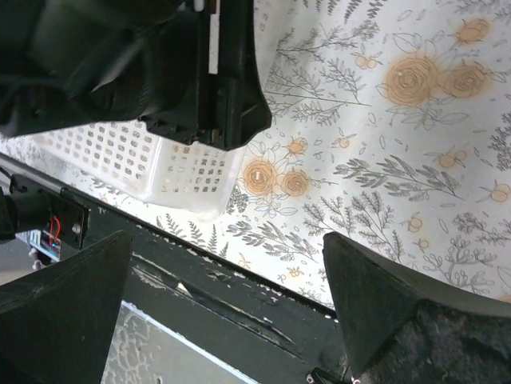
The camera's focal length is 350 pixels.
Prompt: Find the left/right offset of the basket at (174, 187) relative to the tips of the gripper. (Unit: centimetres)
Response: 5.3cm left

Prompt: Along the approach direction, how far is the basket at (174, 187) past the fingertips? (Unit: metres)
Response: around 0.146m

